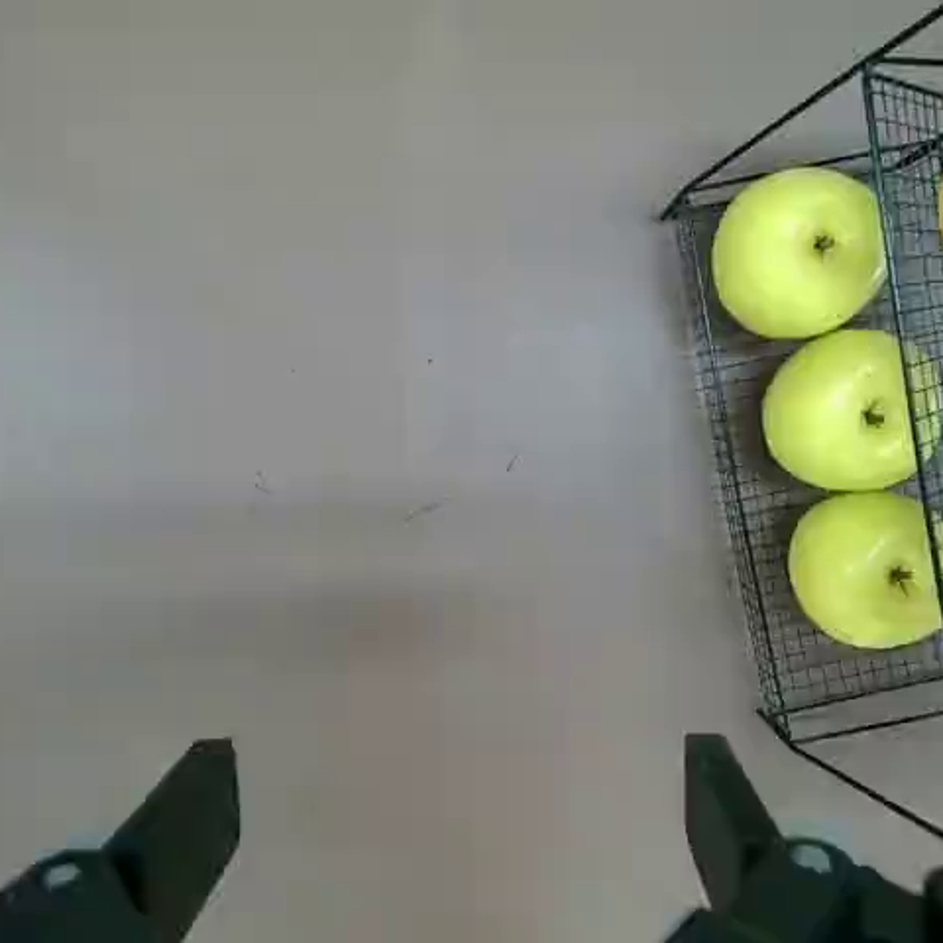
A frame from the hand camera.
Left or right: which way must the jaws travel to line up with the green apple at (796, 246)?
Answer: right
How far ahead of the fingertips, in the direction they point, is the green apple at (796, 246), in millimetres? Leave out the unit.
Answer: 335
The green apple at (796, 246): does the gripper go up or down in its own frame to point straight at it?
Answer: up
